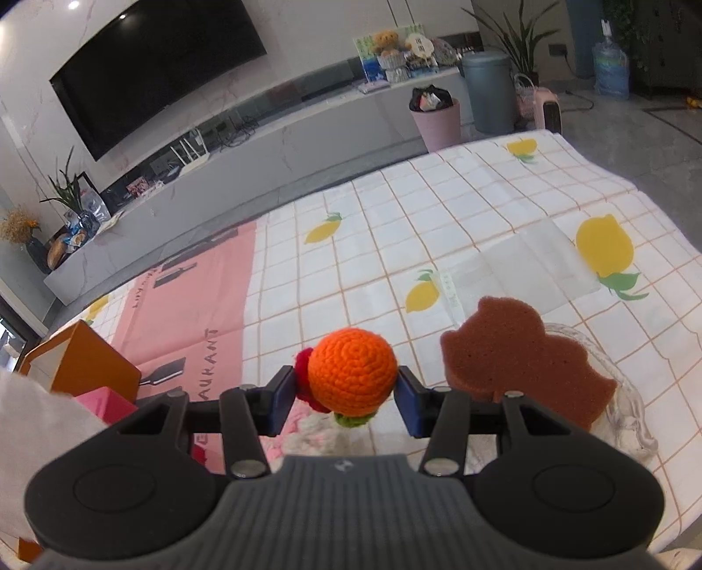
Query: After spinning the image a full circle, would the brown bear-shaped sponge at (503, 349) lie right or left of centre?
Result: right
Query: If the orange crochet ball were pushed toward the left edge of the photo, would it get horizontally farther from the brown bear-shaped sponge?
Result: yes
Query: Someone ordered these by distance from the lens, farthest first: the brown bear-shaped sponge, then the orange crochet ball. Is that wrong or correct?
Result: correct
